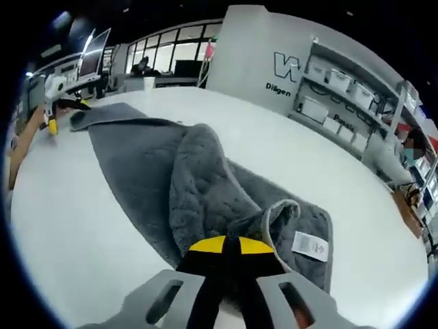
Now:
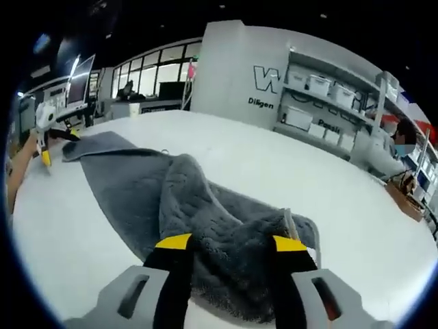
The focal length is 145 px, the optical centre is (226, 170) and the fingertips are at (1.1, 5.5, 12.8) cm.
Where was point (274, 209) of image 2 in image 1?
[290, 194]
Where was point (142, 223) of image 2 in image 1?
[149, 196]
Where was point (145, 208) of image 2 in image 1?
[154, 179]
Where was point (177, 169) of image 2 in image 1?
[193, 139]
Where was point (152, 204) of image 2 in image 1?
[162, 176]
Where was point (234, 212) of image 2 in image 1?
[250, 192]
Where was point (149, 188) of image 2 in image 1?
[160, 160]
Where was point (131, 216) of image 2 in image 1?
[138, 188]
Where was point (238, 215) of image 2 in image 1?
[254, 197]
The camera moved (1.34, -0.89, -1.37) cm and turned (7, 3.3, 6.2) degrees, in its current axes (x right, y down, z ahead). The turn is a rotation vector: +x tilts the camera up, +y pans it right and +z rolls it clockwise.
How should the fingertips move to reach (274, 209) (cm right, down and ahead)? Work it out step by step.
Match in image 1: (290, 194)
Lens distortion: too large to triangulate
Depth ~ 22.3 cm
Right of the camera ~ 7.8 cm
Down from the camera ~ 6.3 cm
From the fingertips = (right, down, depth) - fingertips = (7.8, 6.3, 22.3) - (1.1, 5.5, 12.8) = (6.7, 0.8, 9.5) cm
Between the fingers? no
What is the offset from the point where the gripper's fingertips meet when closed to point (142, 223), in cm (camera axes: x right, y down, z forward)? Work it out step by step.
Match in image 1: (149, 196)
Lens distortion: too large to triangulate
Depth ~ 14.9 cm
Right of the camera ~ -10.4 cm
Down from the camera ~ 6.5 cm
From the fingertips = (right, down, depth) - fingertips = (-10.4, 6.5, 14.9) - (1.1, 5.5, 12.8) = (-11.5, 1.0, 2.1) cm
Between the fingers? no
